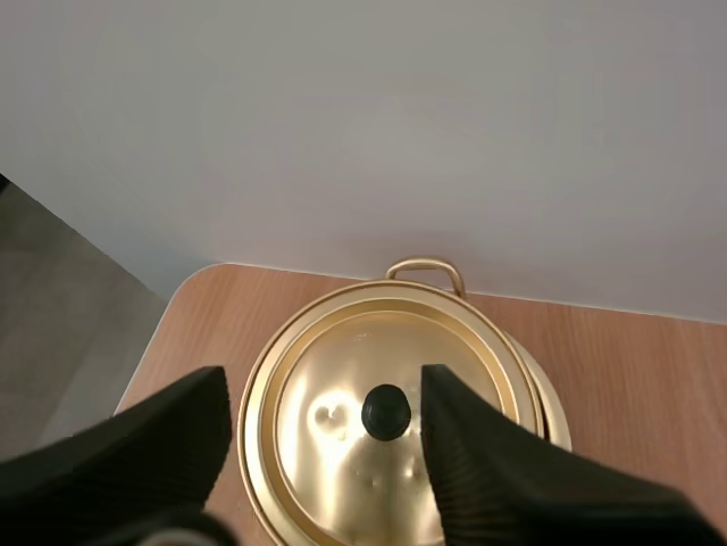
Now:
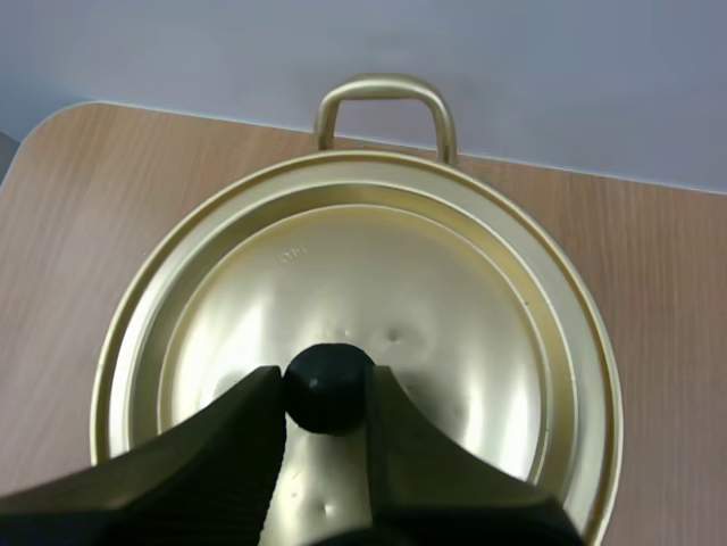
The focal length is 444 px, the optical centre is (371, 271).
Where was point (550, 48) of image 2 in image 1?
[514, 235]
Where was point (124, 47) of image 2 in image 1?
[261, 233]
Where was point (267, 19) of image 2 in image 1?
[354, 222]
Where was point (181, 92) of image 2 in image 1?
[287, 257]
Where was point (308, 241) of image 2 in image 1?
[382, 345]
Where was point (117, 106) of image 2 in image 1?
[240, 265]
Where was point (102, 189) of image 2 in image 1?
[229, 320]
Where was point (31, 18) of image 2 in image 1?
[211, 221]
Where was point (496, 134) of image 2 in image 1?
[494, 280]
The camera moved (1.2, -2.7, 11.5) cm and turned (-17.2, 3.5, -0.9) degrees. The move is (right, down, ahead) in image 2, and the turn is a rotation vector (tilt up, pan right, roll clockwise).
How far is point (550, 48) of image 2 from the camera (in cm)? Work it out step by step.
Same point in image 1: (514, 235)
Lens distortion: small
Without the rotation = (514, 235) rotated by (17.2, -3.5, 0.9) degrees = (495, 97)
Disparity in x = 495 - 550 = -55 px
Pixels from centre = 495 - 371 = 124 px
Depth = (focal length · move right - pixels from centre · move ahead) / disparity = (444 · 1.2 - 124 · 11.5) / (-55) = (532.8 - 1426) / (-55) = -893.2 / (-55) = 16.2 cm
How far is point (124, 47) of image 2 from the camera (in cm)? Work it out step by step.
Same point in image 1: (261, 233)
Lens distortion: small
Without the rotation = (261, 233) rotated by (17.2, -3.5, 0.9) degrees = (224, 86)
Disparity in x = 224 - 124 = 100 px
Pixels from centre = 224 - 371 = -147 px
Depth = (focal length · move right - pixels from centre · move ahead) / disparity = (444 · 1.2 - (-147) · 11.5) / 100 = (532.8 - (-1690.5)) / 100 = 2223.3 / 100 = 22.2 cm
